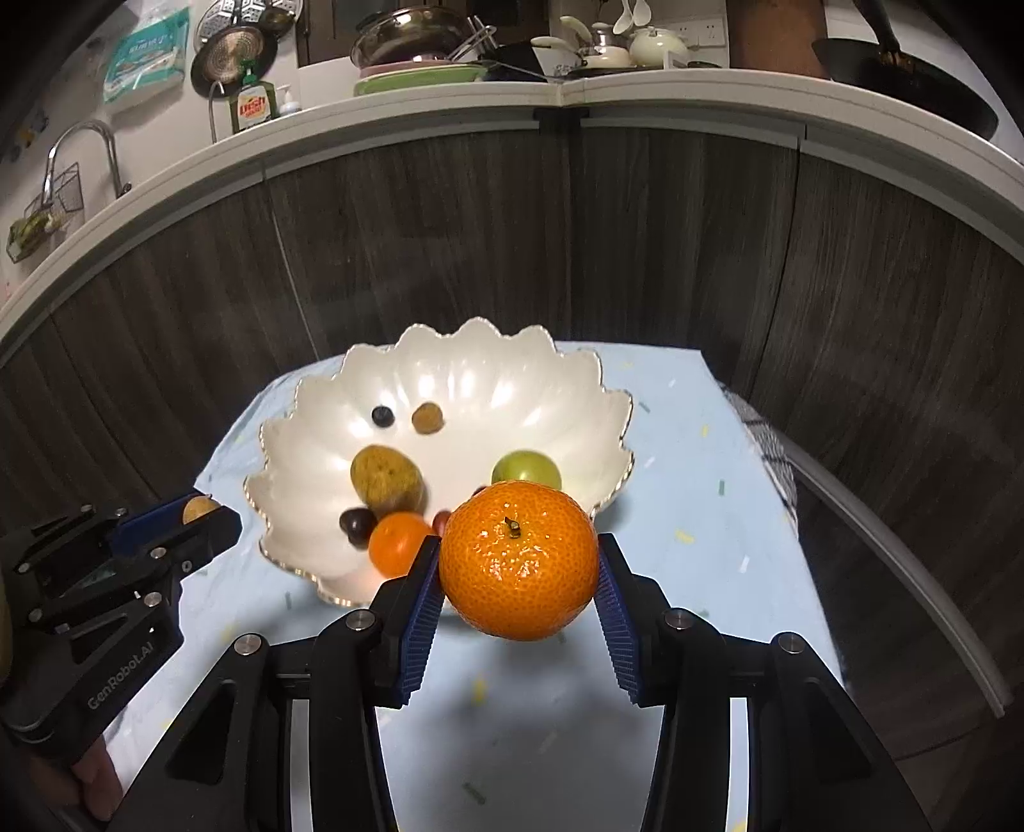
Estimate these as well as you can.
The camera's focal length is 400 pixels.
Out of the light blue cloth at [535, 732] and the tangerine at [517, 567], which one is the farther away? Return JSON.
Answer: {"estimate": "light blue cloth"}
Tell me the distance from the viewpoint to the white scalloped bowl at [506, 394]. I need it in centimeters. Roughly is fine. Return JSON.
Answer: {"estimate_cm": 36}
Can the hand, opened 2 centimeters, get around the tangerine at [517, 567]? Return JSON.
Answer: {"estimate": false}
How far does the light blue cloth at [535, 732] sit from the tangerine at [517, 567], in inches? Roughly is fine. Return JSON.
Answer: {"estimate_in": 6}
